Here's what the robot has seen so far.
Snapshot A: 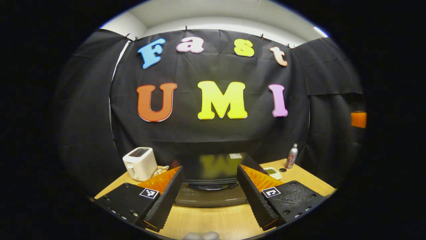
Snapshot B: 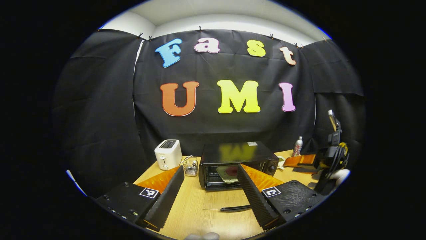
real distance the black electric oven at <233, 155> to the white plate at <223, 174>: 14 centimeters
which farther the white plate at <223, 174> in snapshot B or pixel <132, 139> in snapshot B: pixel <132, 139> in snapshot B
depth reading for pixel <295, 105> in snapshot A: 67 centimeters
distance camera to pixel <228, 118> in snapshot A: 64 centimeters
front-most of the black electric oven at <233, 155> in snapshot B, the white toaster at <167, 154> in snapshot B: the black electric oven
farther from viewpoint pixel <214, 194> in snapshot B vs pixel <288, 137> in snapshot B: pixel <288, 137> in snapshot B
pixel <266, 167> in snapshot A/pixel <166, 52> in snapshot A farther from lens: pixel <166, 52> in snapshot A
